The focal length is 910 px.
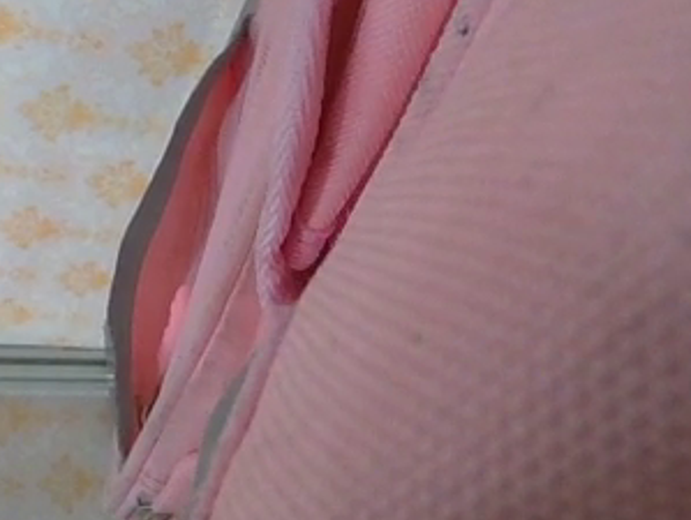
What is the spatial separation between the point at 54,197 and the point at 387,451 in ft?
2.31

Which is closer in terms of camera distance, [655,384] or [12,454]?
[655,384]

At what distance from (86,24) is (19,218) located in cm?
21.6

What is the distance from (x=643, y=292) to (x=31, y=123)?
2.125 ft

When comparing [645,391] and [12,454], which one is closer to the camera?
[645,391]

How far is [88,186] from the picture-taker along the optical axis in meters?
0.71

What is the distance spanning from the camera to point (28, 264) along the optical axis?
2.563 feet

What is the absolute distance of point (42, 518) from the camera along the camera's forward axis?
0.84m

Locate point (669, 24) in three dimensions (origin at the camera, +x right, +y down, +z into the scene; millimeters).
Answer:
(17, -12, 49)

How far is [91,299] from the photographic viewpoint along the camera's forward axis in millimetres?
848

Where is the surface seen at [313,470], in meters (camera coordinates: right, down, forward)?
(-0.002, 0.013, 0.055)

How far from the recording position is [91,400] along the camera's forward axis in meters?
0.92

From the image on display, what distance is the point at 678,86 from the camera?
0.156 feet

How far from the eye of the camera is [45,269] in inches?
31.21

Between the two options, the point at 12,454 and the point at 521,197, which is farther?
the point at 12,454

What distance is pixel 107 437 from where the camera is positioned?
911 mm

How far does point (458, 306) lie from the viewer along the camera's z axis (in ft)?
0.17

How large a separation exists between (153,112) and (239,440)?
0.62 metres

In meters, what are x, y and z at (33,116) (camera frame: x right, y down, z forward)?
(-0.224, -0.103, 0.633)

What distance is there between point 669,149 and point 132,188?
0.70 metres
